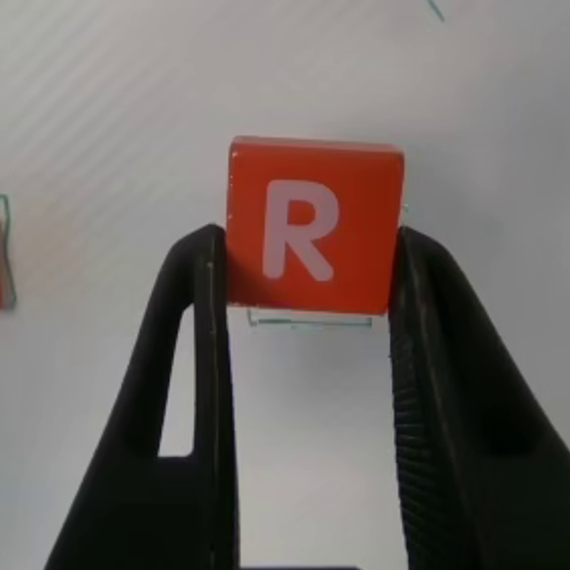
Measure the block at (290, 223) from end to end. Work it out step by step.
Real size ≈ 2.9 cm
Endpoints: (228, 220), (395, 230)
Size in the image = sqrt((395 - 228)^2 + (230 - 220)^2) = 167 px
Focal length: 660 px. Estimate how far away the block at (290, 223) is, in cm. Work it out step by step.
Depth = focal length * real size / size in the image = 660 * 2.9 / 167 = 11.5 cm
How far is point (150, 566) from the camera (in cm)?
6.8
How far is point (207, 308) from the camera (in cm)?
10.3
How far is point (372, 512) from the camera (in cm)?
22.4
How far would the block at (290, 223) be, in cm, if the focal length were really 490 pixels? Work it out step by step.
Depth = focal length * real size / size in the image = 490 * 2.9 / 167 = 8.5 cm
